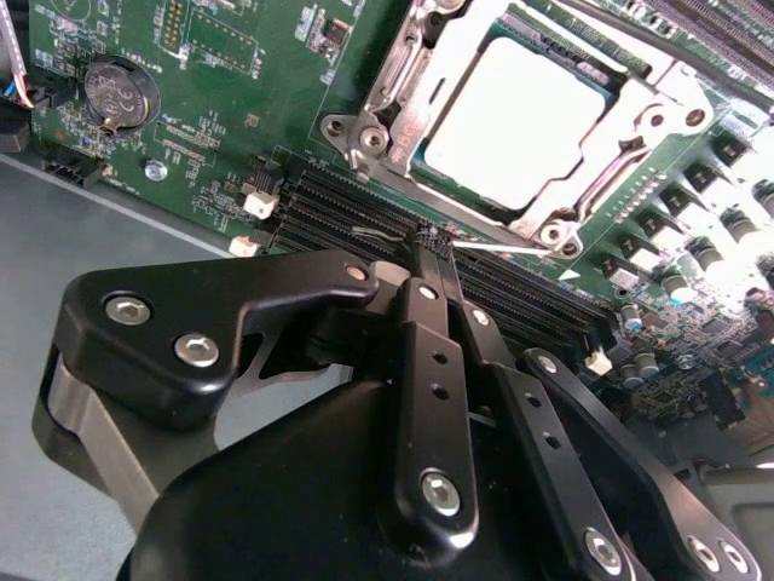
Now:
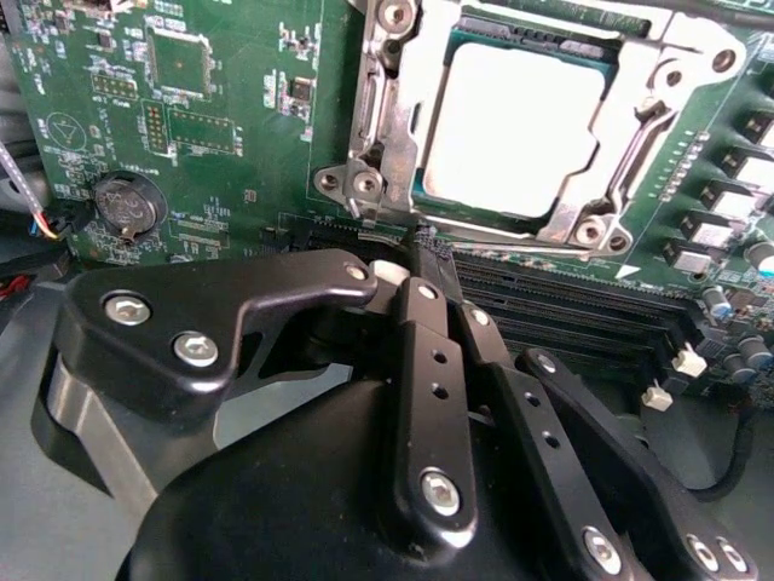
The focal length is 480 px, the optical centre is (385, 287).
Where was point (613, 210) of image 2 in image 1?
[576, 219]
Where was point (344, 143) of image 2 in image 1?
[361, 95]
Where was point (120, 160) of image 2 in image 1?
[122, 45]
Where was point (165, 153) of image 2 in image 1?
[175, 52]
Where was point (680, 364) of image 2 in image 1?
[591, 363]
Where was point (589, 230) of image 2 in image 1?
[552, 232]
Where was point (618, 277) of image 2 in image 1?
[560, 279]
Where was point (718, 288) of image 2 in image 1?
[635, 306]
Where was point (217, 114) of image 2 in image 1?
[243, 30]
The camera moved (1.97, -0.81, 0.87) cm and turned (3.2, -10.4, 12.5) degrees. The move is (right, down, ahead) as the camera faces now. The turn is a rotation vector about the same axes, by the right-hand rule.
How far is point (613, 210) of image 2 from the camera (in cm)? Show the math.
Match in image 1: (576, 219)
Lens distortion: small
Corrected for the turn = (576, 219) rotated by (-3.2, 10.4, -12.5) degrees = (664, 188)
Parallax in x = 664 - 613 = 51 px
Pixels from centre = 664 - 385 = 279 px
Depth = (focal length · move right - pixels from centre · move ahead) / parallax = (480 · 1.97 - 279 · 0.87) / 51 = (945.6 - 242.73) / 51 = 702.87 / 51 = 13.8 cm
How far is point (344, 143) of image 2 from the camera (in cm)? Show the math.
Match in image 1: (361, 95)
Lens distortion: small
Corrected for the turn = (361, 95) rotated by (-3.2, 10.4, -12.5) degrees = (410, 125)
Parallax in x = 410 - 344 = 66 px
Pixels from centre = 410 - 385 = 25 px
Depth = (focal length · move right - pixels from centre · move ahead) / parallax = (480 · 1.97 - 25 · 0.87) / 66 = (945.6 - 21.75) / 66 = 923.85 / 66 = 14.0 cm
